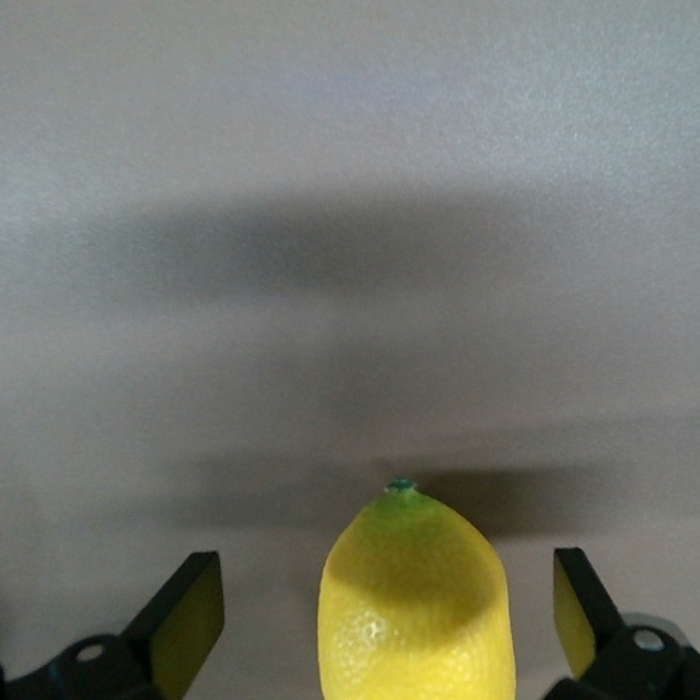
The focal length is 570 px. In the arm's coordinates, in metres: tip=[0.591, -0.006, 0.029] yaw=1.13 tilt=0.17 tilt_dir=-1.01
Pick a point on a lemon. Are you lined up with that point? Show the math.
Lemon: at (416, 607)
Where the gripper would land: (389, 557)
Gap right in the image ≈ 0.010 m
Gap up in the image ≈ 0.004 m
Image right, in the arm's axes = (cos(yaw), sin(yaw)) = (cos(1.13), sin(1.13)) = (0.427, 0.904)
Image up, in the arm's axes = (-sin(yaw), cos(yaw)) = (-0.904, 0.427)
Move = gap right × image right + gap up × image up = 0.010 × (0.427, 0.904) + 0.004 × (-0.904, 0.427) = (0.001, 0.011) m
New position = tip + move = (0.591, -0.006) + (0.001, 0.011) = (0.592, 0.005) m
Length of the move = √(0.001² + 0.011²) = 0.011 m
Lined up (within 0.02 m)? 0.011 < 0.02, so yes
